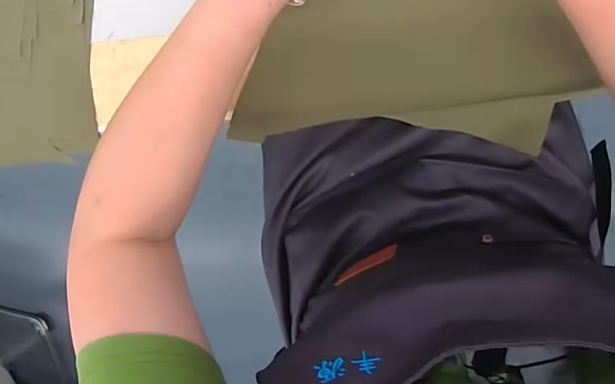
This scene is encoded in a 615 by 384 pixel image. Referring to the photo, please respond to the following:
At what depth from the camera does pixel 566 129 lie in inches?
18.49

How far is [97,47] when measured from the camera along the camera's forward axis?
38.5 centimetres

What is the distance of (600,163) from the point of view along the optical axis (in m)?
0.479

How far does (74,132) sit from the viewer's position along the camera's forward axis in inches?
16.00

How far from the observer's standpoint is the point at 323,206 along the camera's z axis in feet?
1.566

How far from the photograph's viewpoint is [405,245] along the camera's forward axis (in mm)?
439

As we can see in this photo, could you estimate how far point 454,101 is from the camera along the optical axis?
14.14 inches

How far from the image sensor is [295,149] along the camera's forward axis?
51.4 centimetres
